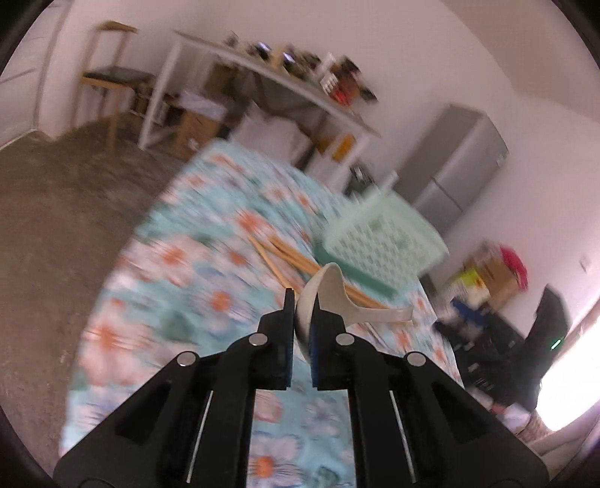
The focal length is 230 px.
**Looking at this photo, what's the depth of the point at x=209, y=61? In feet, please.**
4.1 feet

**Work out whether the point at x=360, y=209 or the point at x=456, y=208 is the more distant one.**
The point at x=456, y=208

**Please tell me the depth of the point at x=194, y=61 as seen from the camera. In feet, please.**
5.1 feet

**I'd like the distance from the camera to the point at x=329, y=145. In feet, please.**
6.1 feet

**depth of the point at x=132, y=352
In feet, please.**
0.4 feet

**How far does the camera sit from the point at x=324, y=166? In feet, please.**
6.2 feet

